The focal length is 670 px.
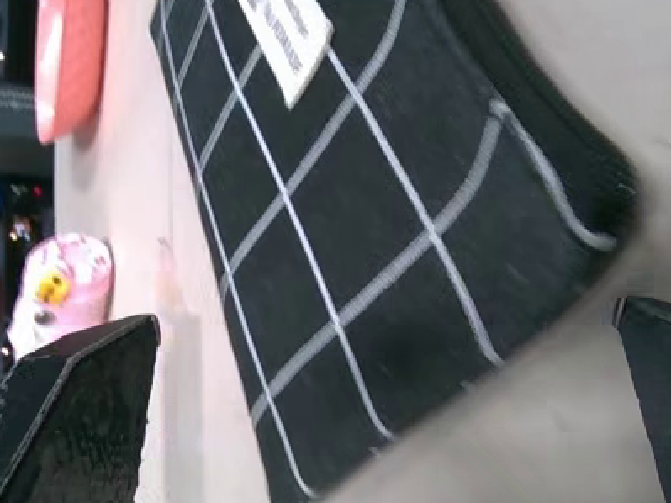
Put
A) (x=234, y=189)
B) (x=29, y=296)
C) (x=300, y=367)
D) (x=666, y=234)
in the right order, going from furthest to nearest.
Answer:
(x=29, y=296)
(x=234, y=189)
(x=300, y=367)
(x=666, y=234)

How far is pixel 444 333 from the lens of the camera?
12.0 centimetres

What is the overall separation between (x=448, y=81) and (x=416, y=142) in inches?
0.52

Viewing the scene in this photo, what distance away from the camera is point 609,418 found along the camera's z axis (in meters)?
0.10

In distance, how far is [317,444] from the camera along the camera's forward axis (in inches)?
6.15

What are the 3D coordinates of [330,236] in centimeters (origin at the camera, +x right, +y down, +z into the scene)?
(-0.1, -0.3, 15.5)

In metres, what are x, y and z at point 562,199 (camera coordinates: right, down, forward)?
(0.034, -0.008, 0.099)

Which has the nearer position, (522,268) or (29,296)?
(522,268)

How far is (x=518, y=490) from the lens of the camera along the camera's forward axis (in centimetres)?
11.4

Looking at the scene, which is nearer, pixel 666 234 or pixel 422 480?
pixel 666 234

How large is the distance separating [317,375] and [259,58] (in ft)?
0.30

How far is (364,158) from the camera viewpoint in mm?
144

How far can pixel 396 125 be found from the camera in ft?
0.44

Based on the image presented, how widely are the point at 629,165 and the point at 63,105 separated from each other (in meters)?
0.44

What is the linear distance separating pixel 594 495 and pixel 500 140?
58 millimetres

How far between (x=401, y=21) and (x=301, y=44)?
0.04 m

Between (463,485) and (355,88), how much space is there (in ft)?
0.28

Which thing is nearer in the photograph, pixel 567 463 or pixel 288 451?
pixel 567 463

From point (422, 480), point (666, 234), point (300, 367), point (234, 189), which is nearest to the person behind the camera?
point (666, 234)

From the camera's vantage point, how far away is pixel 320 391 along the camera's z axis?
0.512 ft

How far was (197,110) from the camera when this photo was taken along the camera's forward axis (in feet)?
0.76

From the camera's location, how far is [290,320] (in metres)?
0.17

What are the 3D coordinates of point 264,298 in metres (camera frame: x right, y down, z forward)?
(-0.019, 0.013, 0.182)
